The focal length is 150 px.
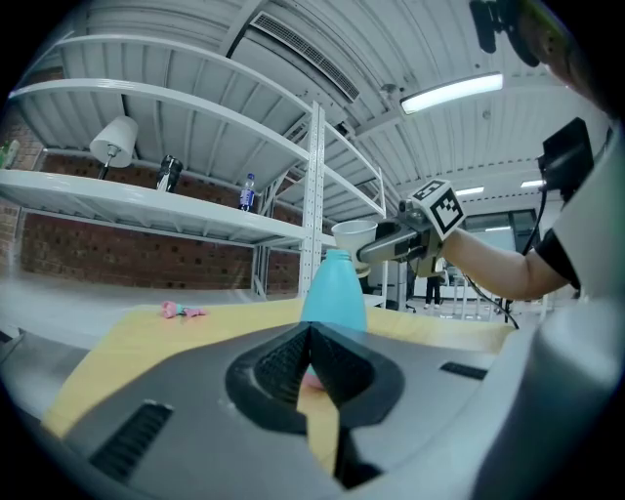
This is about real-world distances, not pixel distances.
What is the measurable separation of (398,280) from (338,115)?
2.302 meters

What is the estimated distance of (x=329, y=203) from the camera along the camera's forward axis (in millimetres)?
1299

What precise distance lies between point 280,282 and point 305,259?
751 mm

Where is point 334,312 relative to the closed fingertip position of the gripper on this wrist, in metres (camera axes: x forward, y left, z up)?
(0.019, -0.013, -0.005)

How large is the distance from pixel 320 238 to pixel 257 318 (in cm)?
50.8

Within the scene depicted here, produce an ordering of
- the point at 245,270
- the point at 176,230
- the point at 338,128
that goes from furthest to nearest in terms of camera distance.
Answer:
the point at 338,128, the point at 245,270, the point at 176,230

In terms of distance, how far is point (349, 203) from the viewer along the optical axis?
1.257 m

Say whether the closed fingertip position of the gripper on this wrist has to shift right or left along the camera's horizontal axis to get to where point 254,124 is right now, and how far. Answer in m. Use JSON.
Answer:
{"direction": "left", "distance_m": 0.249}

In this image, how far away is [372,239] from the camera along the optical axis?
222 millimetres

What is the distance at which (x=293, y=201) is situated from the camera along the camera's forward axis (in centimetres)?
129.8

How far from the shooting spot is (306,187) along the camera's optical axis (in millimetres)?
690

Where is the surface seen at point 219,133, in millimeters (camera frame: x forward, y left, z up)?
(512, 428, 542)

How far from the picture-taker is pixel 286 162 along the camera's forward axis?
769 mm

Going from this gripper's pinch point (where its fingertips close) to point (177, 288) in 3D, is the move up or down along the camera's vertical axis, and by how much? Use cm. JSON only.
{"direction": "down", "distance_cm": 19.9}

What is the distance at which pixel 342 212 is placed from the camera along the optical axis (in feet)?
4.820

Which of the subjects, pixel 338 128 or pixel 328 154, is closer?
pixel 328 154

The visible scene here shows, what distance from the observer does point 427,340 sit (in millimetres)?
193

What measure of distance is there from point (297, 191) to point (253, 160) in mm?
436

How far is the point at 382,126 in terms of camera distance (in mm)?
1500

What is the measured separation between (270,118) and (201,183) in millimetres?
679

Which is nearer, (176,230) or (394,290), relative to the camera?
(176,230)

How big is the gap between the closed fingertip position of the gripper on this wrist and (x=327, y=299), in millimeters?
26

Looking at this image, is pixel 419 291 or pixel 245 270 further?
pixel 419 291

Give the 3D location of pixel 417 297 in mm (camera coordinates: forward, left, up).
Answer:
(3309, -2810, -1269)

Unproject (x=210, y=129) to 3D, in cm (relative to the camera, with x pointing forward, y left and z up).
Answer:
(49.1, 47.0, 56.2)

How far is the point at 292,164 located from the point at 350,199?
594mm

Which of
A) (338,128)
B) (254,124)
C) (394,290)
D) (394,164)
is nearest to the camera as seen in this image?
(254,124)
